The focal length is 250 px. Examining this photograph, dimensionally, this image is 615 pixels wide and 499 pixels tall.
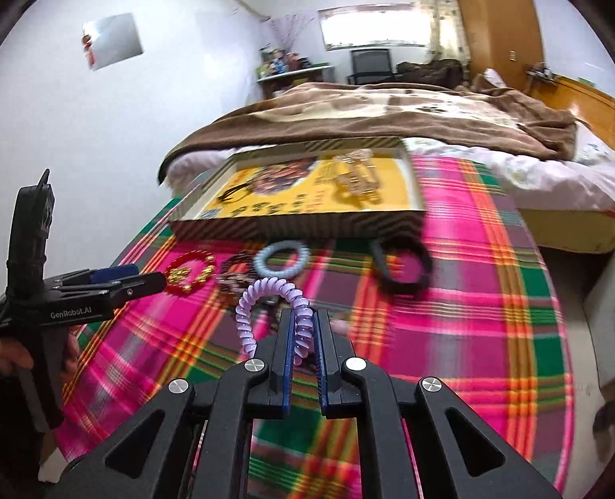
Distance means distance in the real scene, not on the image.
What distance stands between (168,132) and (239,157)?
1.34 metres

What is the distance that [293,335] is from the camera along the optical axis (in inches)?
3.77

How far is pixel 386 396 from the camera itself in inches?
2.26

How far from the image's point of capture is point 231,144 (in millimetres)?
724

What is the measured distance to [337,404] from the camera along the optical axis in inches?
2.38

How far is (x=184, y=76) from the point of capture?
4.326ft

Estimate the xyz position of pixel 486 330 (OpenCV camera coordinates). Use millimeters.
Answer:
(138, 61, 145)

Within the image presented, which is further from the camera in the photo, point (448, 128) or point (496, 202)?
point (448, 128)

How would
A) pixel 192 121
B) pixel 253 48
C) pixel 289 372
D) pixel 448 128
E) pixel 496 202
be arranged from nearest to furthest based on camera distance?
pixel 289 372 < pixel 496 202 < pixel 448 128 < pixel 192 121 < pixel 253 48

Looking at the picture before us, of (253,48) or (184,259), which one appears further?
(253,48)

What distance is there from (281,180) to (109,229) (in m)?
1.27

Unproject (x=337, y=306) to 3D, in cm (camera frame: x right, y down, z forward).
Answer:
(2.4, 4.6, 19.6)

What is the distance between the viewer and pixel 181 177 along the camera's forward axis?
77.4 centimetres

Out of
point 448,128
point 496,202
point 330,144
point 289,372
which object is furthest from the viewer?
point 448,128

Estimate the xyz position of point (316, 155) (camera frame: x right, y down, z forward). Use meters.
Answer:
(0.017, -0.171, 0.426)

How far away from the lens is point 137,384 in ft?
0.52

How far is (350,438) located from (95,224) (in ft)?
4.83

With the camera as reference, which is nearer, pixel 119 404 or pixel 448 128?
pixel 119 404

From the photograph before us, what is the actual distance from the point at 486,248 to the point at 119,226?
5.170ft

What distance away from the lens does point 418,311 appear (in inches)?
6.87

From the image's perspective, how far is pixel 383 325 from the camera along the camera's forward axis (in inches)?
6.84

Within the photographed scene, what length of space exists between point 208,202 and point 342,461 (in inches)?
15.45

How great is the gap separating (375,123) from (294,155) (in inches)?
17.35
